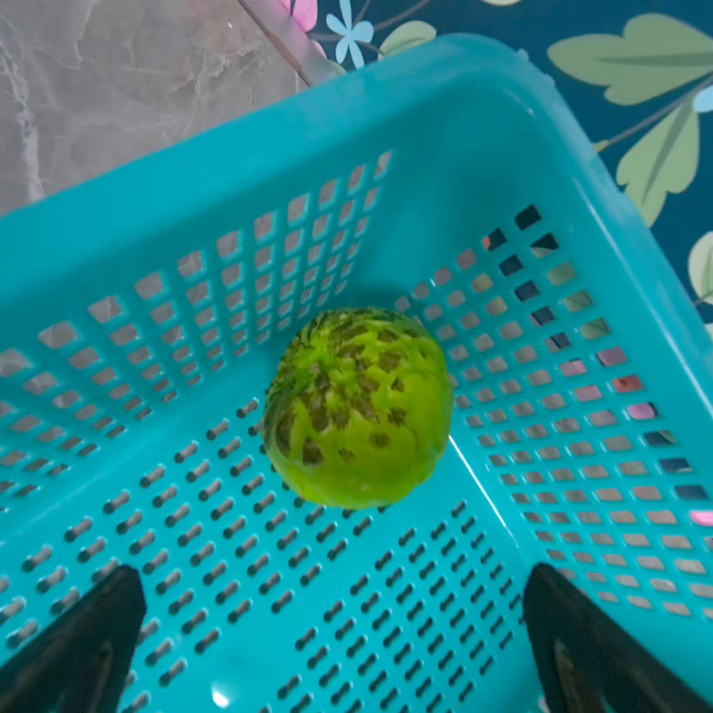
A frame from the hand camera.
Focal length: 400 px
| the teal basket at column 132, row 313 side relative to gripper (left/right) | left |
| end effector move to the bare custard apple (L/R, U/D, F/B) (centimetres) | right: 0.5, up: 2.1, forward: 4.5 |
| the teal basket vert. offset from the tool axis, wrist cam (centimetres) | up: 5.3 |
